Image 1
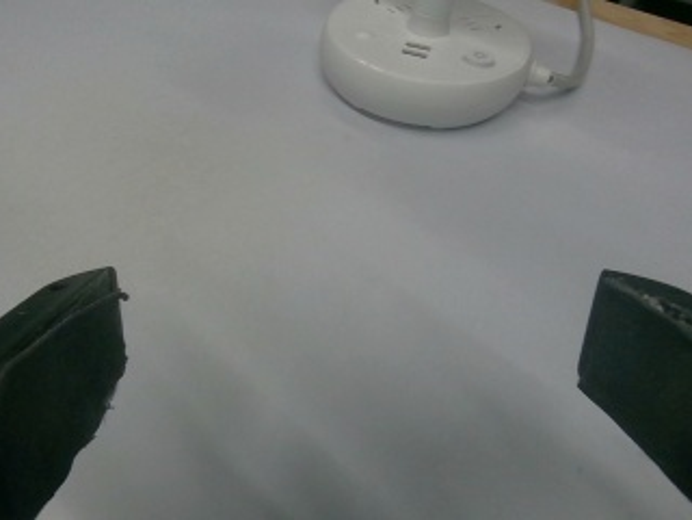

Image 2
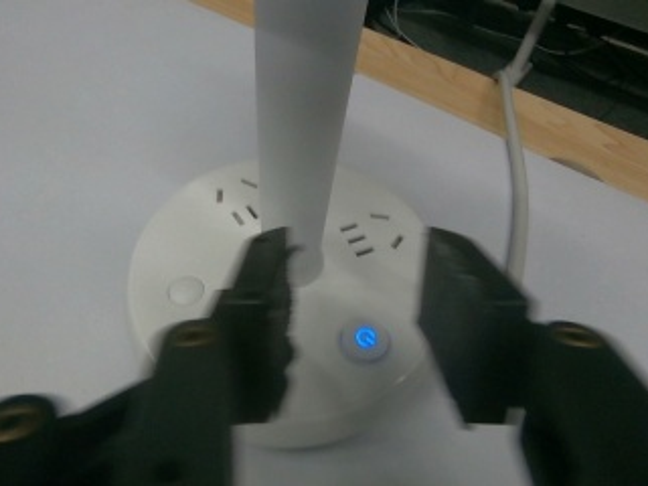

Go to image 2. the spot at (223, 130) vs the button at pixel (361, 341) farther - the spot at (223, 130)
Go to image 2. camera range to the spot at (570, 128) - 12.6 inches
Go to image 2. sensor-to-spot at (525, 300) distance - 2.9 inches
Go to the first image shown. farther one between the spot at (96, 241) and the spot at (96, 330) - the spot at (96, 241)
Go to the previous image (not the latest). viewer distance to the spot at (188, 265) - 7.3 inches
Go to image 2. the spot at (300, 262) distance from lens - 5.8 inches
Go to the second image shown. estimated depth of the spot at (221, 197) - 7.0 inches
